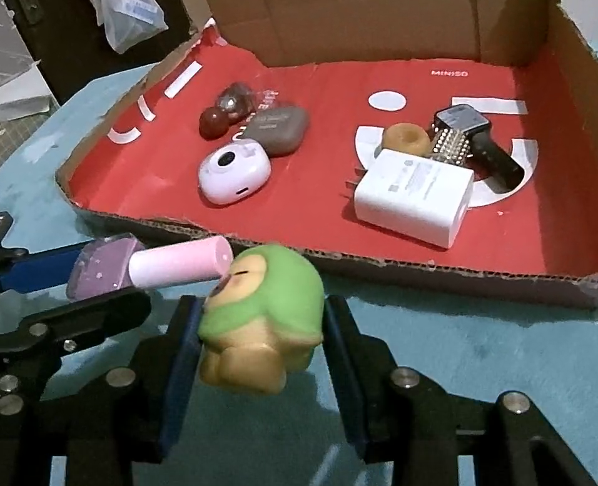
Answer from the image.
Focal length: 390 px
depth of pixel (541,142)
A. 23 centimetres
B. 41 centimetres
A
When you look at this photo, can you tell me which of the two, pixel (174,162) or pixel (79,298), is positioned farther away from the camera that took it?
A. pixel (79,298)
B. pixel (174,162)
B
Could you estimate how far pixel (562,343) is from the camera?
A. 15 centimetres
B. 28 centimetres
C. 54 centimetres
A
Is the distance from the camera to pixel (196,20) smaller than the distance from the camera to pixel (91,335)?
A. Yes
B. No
B
